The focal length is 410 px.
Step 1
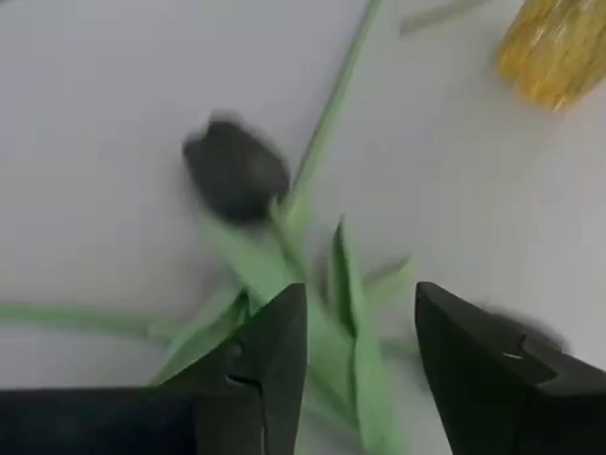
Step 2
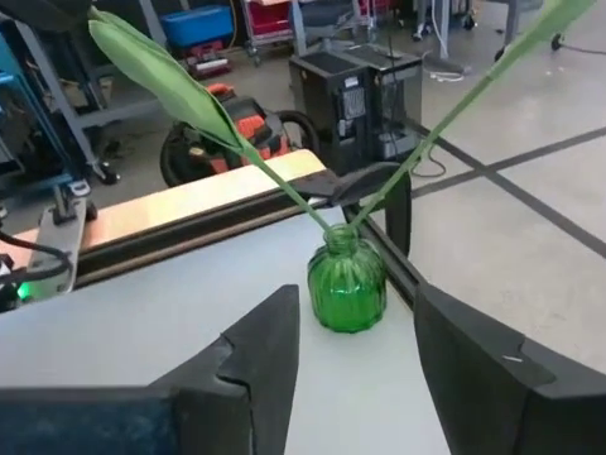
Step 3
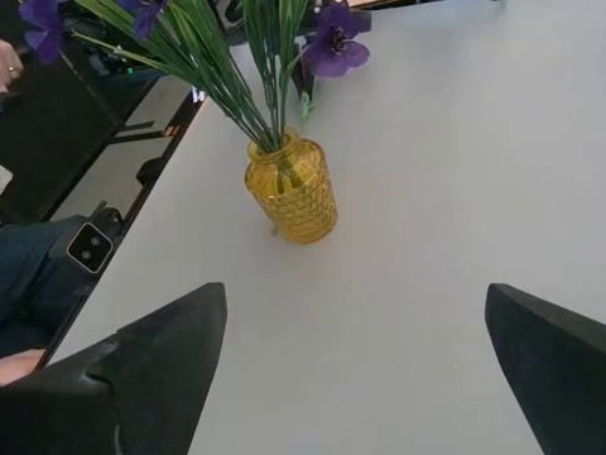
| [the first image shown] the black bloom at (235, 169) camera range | 16.0 cm |
